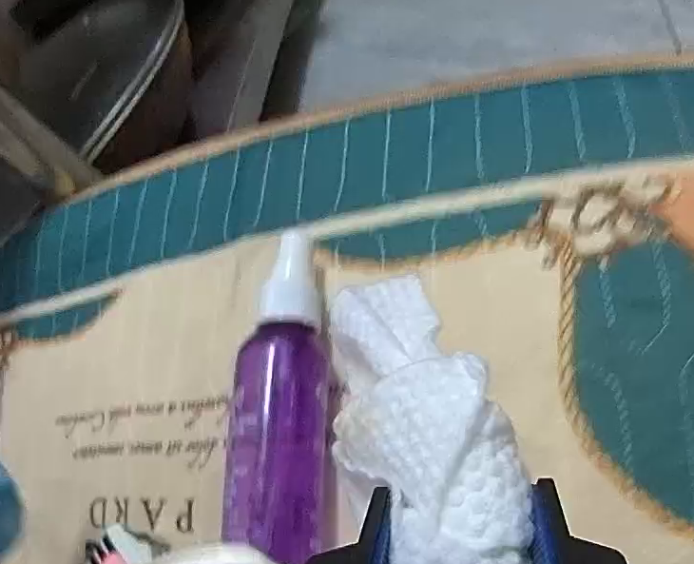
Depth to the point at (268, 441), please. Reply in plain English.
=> The range from the camera to the point at (268, 441) is 17.3 centimeters.
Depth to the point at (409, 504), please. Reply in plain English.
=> The range from the camera to the point at (409, 504) is 10.2 centimeters.
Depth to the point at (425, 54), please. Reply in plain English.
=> The range from the camera to the point at (425, 54) is 60.5 centimeters.
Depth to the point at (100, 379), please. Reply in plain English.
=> The range from the camera to the point at (100, 379) is 25.1 centimeters.
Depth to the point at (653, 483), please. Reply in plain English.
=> The range from the camera to the point at (653, 483) is 14.1 centimeters.
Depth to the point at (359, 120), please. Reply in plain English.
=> The range from the camera to the point at (359, 120) is 24.8 centimeters.
